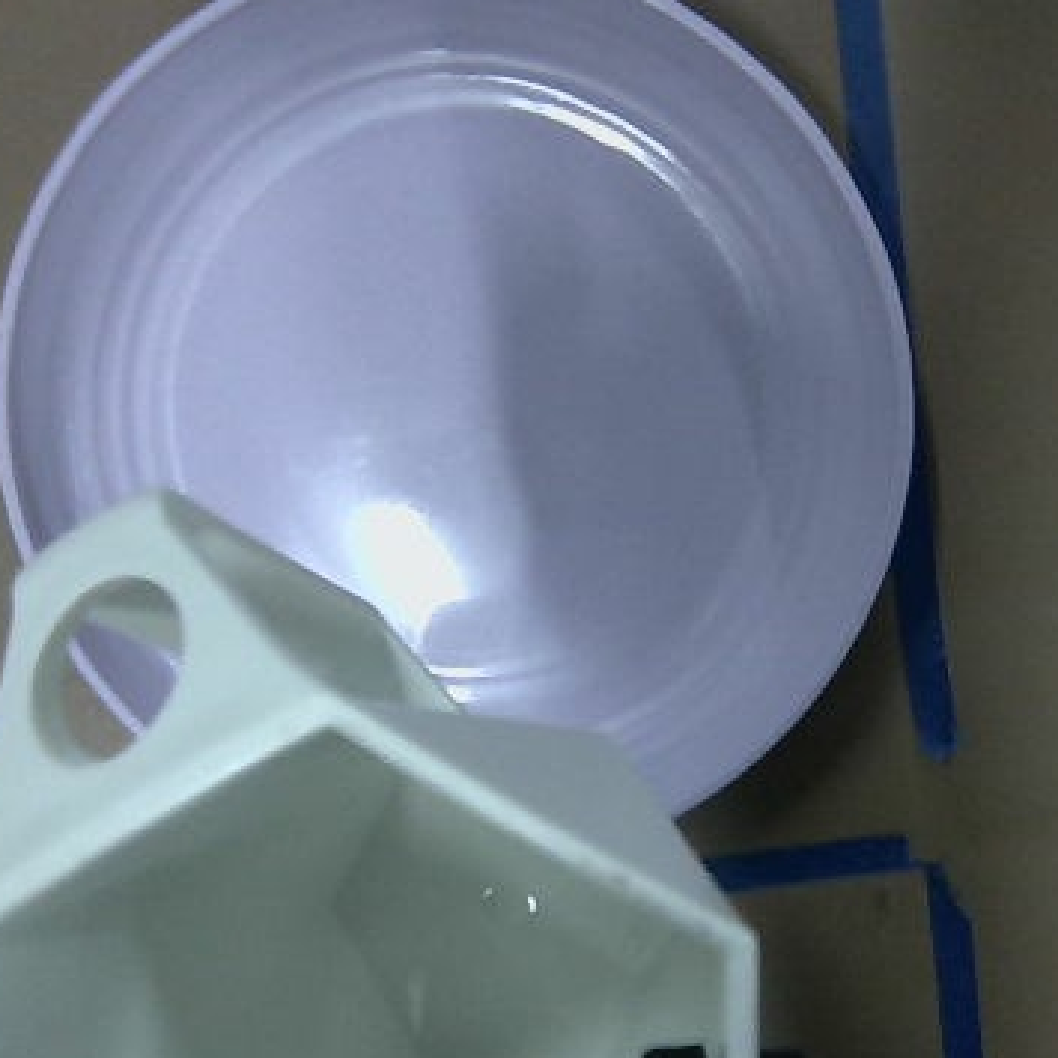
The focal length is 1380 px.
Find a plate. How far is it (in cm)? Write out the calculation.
Pixel: (448, 263)
Edges: (57, 159), (905, 494)
Size in the image = √((905 − 57)² + (494 − 159)²) = 912 px
Real size ≈ 19.3 cm
Distance = focal length × real size ÷ size in the image = 1380 × 19.3 ÷ 912 = 29.2 cm
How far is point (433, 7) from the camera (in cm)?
28.8
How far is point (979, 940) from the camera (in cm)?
34.7
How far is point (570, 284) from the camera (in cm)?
31.0
